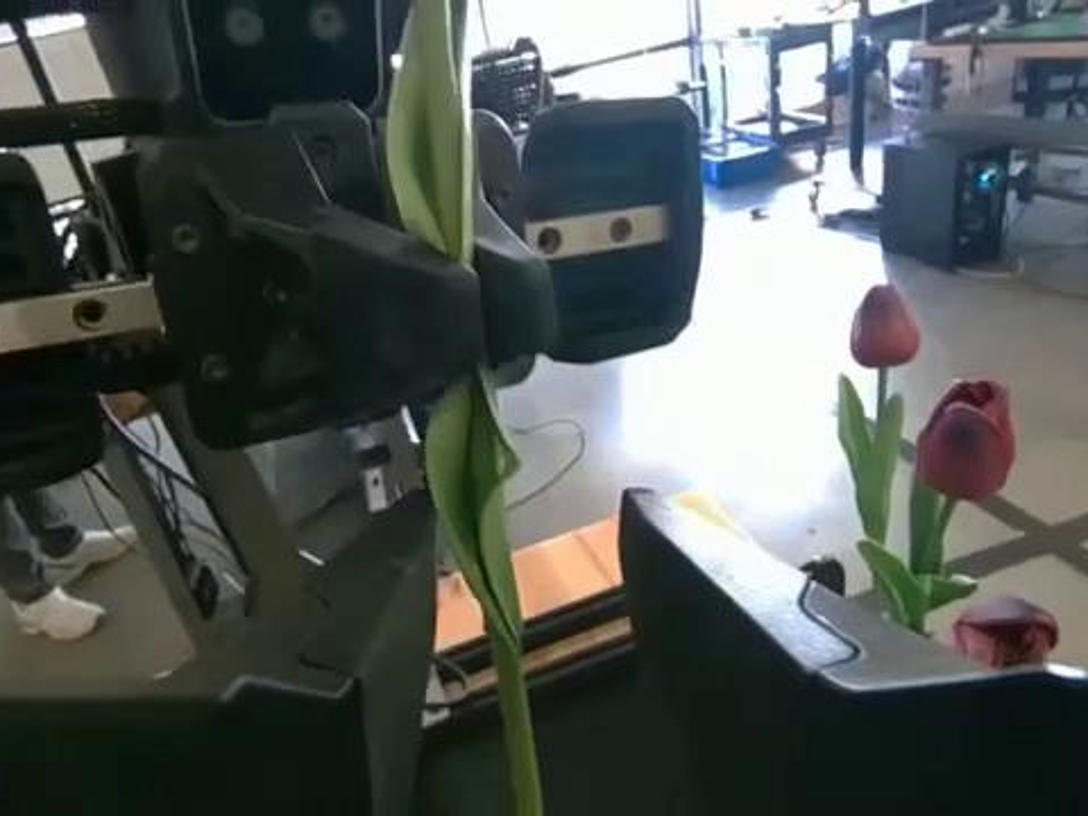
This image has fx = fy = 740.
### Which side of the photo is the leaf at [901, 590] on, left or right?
right

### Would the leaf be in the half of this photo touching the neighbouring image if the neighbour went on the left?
no

